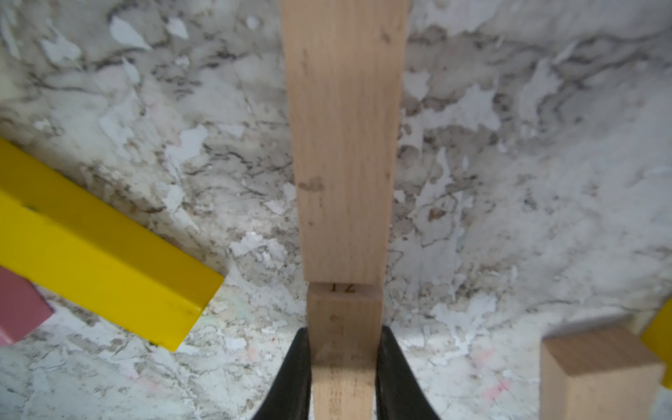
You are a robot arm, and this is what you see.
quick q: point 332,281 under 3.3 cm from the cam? No.
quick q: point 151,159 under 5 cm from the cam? No.
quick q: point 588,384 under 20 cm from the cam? Yes.
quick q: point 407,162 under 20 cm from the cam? Yes.
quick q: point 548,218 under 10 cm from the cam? Yes.
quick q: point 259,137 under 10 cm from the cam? Yes.
